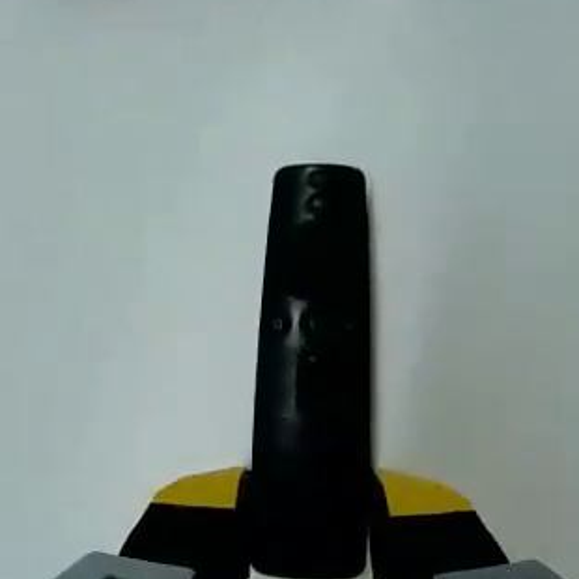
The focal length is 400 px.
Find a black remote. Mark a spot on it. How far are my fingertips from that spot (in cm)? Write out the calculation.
Where the fingertips would meet: at (310, 426), depth ≈ 12.4 cm
Black remote: at (310, 477), depth ≈ 10.5 cm
Ahead = object depth − fingertip depth = 10.5 − 12.4 = -1.9 cm
Right of the fingertips ≈ 0.1 cm
Down from the fingertips ≈ 0.9 cm
Total distance = √(ahead² + right² + down²) = √((-1.9)² + 0.1² + 0.9²) = 2.1 cm
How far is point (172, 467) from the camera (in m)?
0.128
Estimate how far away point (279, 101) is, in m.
0.196
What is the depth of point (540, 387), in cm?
13.5
